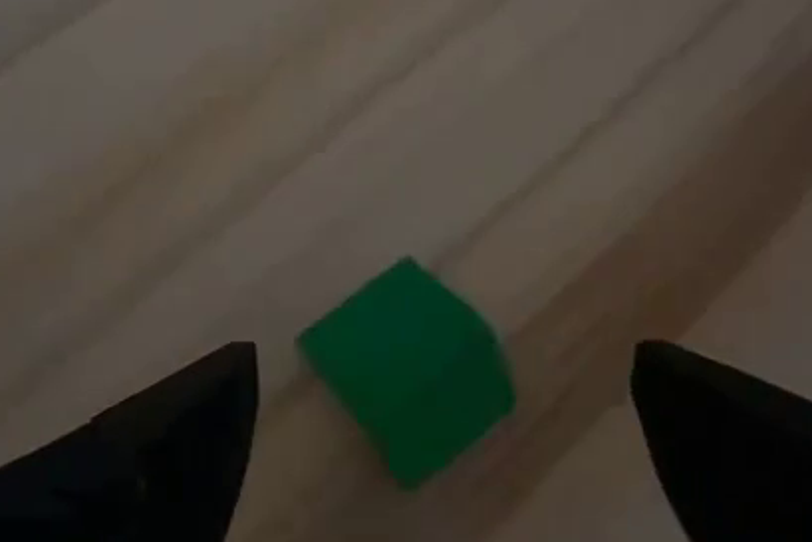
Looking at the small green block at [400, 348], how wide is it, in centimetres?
3.3 cm
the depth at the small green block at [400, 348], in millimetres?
Maybe 133 mm.
